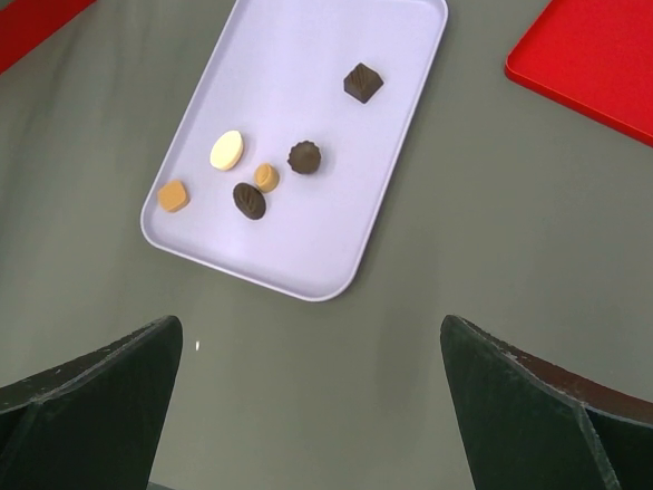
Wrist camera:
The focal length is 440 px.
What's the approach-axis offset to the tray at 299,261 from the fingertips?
16.3 centimeters.
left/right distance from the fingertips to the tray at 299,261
Left by 1.4 centimeters.
